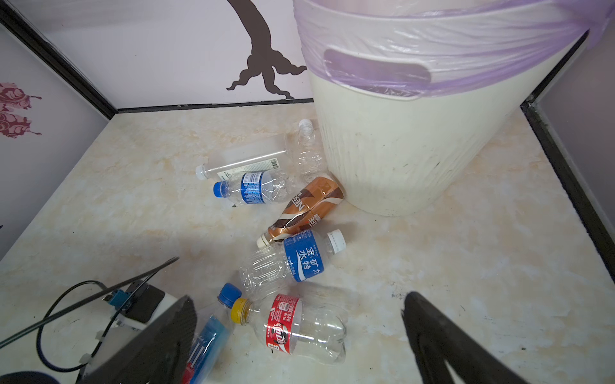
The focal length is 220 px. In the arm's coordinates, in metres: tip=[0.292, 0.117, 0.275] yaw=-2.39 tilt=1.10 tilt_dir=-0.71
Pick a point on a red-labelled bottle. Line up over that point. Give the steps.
Red-labelled bottle: pixel (300, 329)
Where the gripper would land: (330, 331)
Offset right in the image ≈ -0.035 m
Offset up in the image ≈ 0.002 m
Image right, in the arm's axes = (cos(yaw), sin(yaw)) = (cos(-2.39), sin(-2.39)) = (-0.731, -0.683)
Image up, in the arm's axes = (-sin(yaw), cos(yaw)) = (0.683, -0.731)
Move = offset right * image right + offset up * image up = -0.035 * (-0.731, -0.683) + 0.002 * (0.683, -0.731) = (0.027, 0.022) m
Goal = tip + move = (0.292, 0.117) + (0.027, 0.022) = (0.319, 0.139) m
Distance to move = sqrt(0.027^2 + 0.022^2) = 0.035 m
Lined up already (within 0.02 m)? 0.035 >= 0.02, so no
